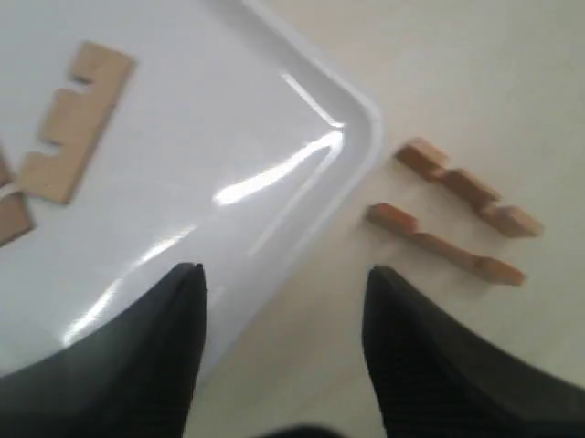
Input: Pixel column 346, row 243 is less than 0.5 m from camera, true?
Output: Yes
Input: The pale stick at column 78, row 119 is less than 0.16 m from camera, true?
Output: No
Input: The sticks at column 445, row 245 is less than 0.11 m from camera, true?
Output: No
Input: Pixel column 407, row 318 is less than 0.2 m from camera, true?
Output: Yes
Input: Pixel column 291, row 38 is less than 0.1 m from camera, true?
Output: No
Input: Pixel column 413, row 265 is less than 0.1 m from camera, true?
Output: No
